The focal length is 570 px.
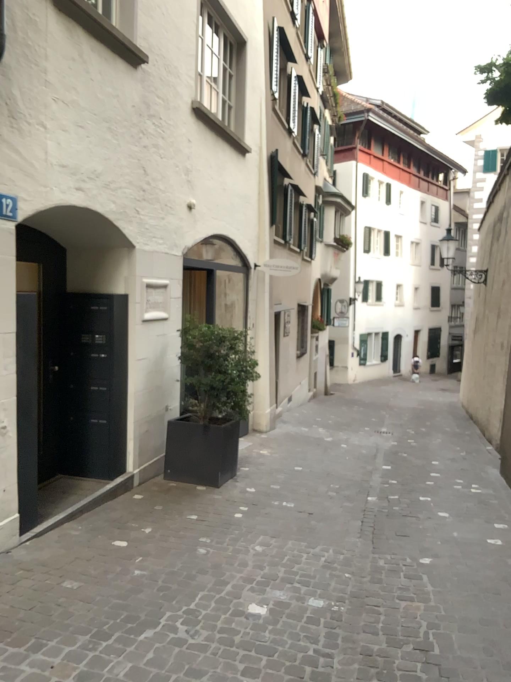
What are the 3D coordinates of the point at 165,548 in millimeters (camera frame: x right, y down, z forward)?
(-630, 1442, 3914)

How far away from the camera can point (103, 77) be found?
15.2ft

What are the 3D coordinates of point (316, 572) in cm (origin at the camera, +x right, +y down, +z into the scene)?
(39, 152, 371)

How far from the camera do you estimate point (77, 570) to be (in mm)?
3473

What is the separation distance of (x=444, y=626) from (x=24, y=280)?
3341mm

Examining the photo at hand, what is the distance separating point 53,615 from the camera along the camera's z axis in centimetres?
292

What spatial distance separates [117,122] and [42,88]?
1.03 meters

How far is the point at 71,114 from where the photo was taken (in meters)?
4.22

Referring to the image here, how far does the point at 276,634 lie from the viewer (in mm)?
2943

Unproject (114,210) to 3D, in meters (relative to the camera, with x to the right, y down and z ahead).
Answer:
(-1.22, -1.10, 4.89)

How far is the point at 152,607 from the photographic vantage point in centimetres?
308

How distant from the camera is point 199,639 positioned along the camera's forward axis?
282 cm

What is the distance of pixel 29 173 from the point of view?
12.4 ft

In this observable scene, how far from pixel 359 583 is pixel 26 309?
2.83 m

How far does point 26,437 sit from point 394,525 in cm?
293

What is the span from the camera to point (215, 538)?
4.18 m
